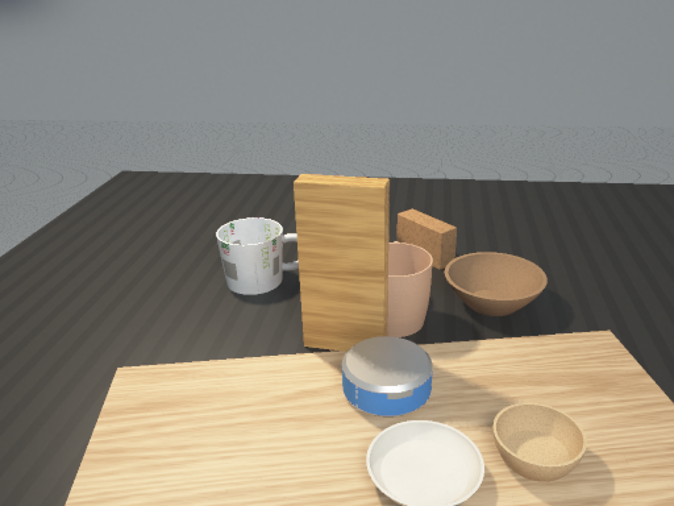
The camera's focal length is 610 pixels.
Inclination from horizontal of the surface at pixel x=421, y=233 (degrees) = 89
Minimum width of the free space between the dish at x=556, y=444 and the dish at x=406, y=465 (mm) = 15
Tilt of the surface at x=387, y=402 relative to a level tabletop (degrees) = 90
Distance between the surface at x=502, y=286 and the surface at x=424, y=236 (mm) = 122
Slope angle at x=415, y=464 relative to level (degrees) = 0
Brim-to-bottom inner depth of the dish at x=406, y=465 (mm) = 12
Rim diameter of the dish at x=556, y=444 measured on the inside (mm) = 68
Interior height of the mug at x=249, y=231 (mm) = 68
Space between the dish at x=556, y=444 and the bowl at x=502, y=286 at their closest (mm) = 150
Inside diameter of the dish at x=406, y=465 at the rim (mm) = 88
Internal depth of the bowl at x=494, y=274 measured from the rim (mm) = 36
